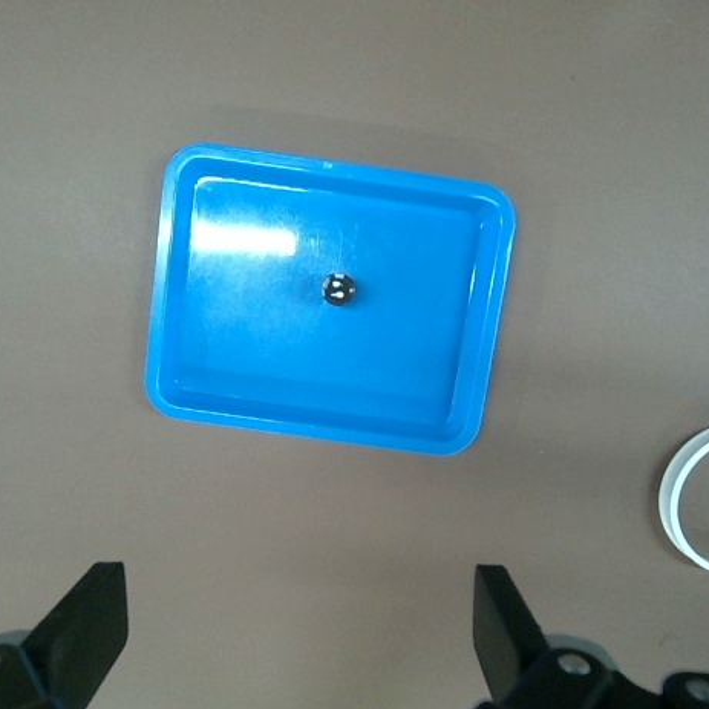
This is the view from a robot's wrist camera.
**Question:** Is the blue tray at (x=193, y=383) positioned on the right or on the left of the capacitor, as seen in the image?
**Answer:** left

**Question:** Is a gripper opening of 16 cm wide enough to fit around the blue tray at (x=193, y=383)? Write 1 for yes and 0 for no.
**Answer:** 0

